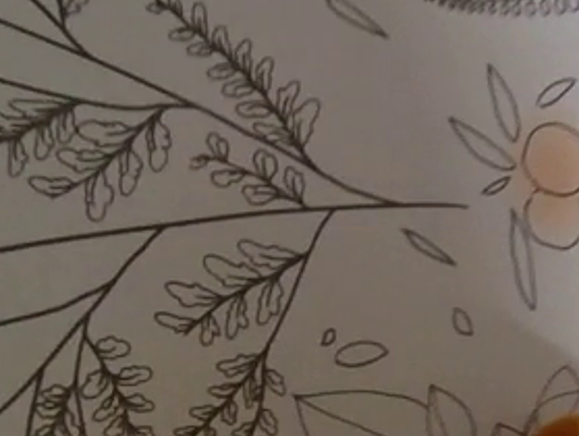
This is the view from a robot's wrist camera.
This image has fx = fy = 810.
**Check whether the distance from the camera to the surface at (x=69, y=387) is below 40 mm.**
no

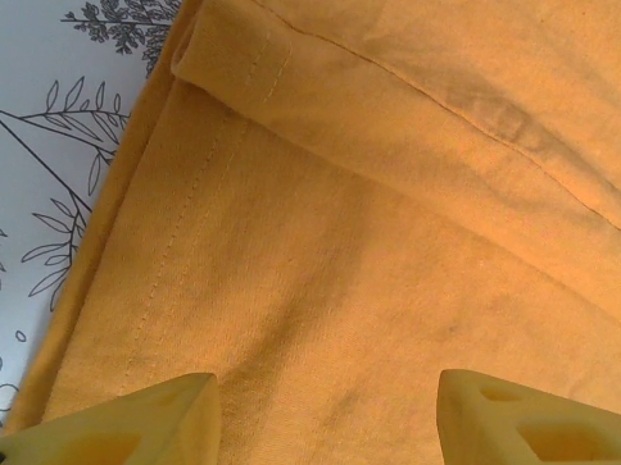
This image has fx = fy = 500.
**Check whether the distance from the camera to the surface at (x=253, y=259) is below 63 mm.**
no

